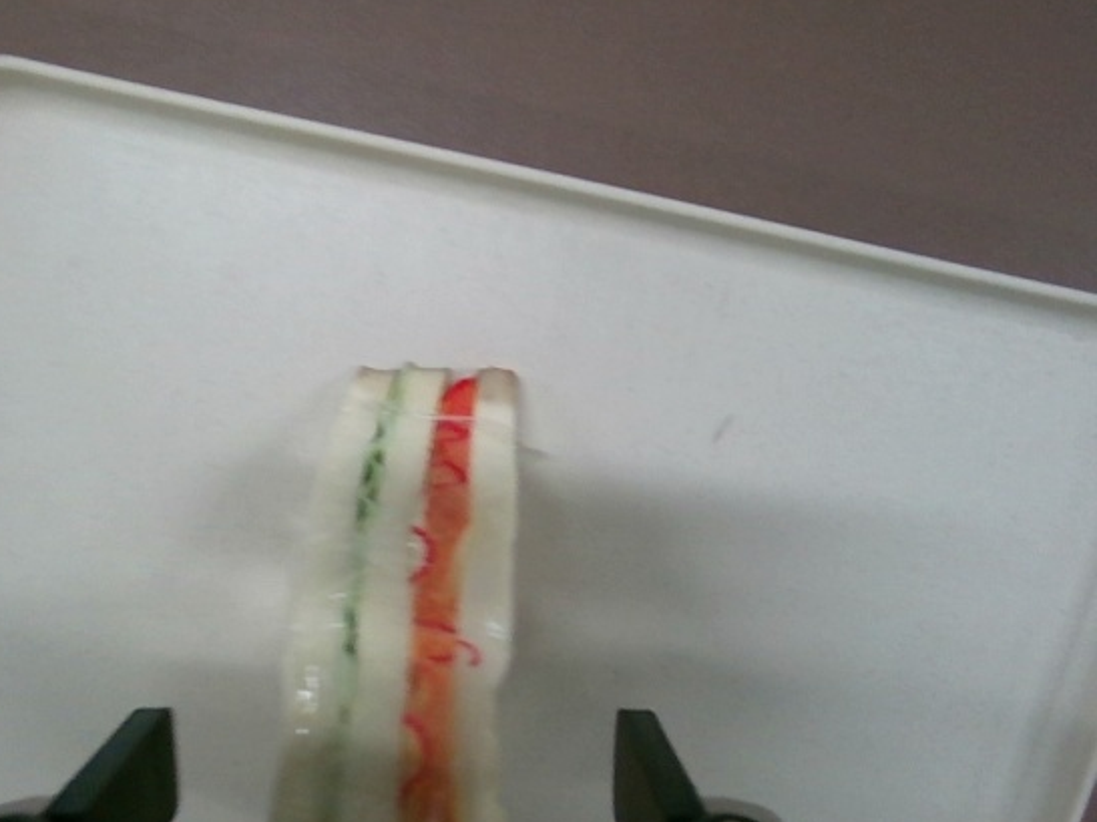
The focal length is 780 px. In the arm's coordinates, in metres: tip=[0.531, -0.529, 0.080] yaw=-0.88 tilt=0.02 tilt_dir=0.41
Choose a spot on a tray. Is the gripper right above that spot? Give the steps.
Tray: at (75, 384)
Spot straight below the gripper: (403, 714)
Error right in the picture ~ -0.098 m
Error up in the picture ~ 0.070 m
Picture right, in the arm's axes = (cos(yaw), sin(yaw)) = (cos(-0.88), sin(-0.88)) = (0.637, -0.771)
Picture up, in the arm's axes = (-sin(yaw), cos(yaw)) = (0.771, 0.637)
Move = error right * picture right + error up * picture up = -0.098 * (0.637, -0.771) + 0.070 * (0.771, 0.637) = (-0.008, 0.120) m
Goal = tip + move = (0.531, -0.529) + (-0.008, 0.120) = (0.523, -0.409) m
Length of the move = sqrt((-0.008)**2 + 0.120**2) = 0.120 m
Lined up (within 0.02 m)? 0.120 >= 0.02, so no
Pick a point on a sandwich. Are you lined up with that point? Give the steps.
Sandwich: at (414, 587)
Spot straight below the gripper: (403, 714)
Error right in the picture ~ 0.003 m
Error up in the picture ~ 0.025 m
Picture right, in the arm's axes = (cos(yaw), sin(yaw)) = (cos(-0.88), sin(-0.88)) = (0.637, -0.771)
Picture up, in the arm's axes = (-sin(yaw), cos(yaw)) = (0.771, 0.637)
Move = error right * picture right + error up * picture up = 0.003 * (0.637, -0.771) + 0.025 * (0.771, 0.637) = (0.021, 0.014) m
Goal = tip + move = (0.531, -0.529) + (0.021, 0.014) = (0.552, -0.515) m
Length of the move = sqrt(0.021**2 + 0.014**2) = 0.025 m
Lined up (within 0.02 m)? 0.025 >= 0.02, so no
